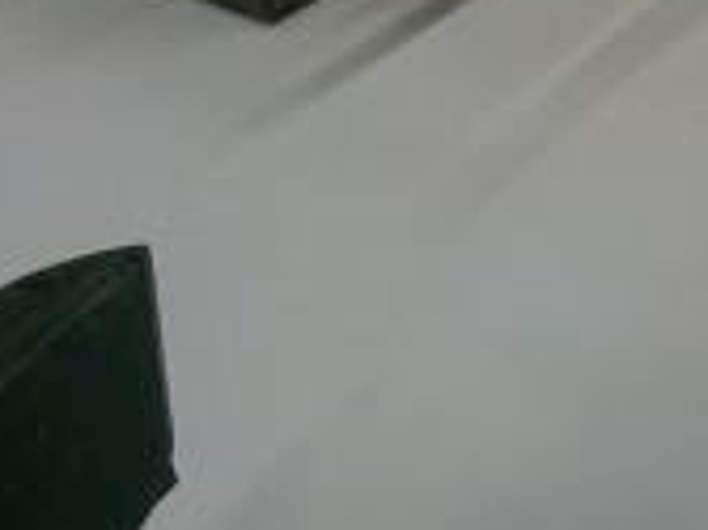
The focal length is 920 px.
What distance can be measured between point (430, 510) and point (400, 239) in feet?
0.247

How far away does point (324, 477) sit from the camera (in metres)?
0.179

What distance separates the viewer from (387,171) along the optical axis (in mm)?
245

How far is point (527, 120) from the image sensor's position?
0.824 feet

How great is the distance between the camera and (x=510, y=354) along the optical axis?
0.192m

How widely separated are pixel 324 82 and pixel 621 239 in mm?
110

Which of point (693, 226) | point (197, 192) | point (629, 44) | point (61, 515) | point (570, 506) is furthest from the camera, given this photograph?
point (629, 44)

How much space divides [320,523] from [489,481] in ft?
0.104

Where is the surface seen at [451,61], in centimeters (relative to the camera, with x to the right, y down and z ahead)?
(3.0, -6.2, 28.0)

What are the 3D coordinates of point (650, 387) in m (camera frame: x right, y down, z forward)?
(0.060, 0.025, 0.179)

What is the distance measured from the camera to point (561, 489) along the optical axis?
16.7 cm

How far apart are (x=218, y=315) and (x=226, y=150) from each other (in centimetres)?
6.3

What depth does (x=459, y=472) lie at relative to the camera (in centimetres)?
17.4

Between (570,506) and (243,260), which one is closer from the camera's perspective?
(570,506)

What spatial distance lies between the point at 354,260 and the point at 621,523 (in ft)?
0.298

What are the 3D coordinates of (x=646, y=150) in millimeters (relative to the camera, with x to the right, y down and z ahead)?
(77, -30, 234)

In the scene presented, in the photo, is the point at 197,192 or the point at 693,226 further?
the point at 197,192

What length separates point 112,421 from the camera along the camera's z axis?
8.5 centimetres

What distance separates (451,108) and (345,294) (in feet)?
0.248

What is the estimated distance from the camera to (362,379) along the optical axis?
194 millimetres

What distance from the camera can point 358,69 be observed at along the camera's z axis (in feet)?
0.929

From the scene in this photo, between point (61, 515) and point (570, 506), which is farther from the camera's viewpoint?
point (570, 506)

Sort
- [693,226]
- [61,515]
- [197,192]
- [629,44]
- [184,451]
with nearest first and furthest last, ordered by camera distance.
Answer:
[61,515] < [184,451] < [693,226] < [197,192] < [629,44]
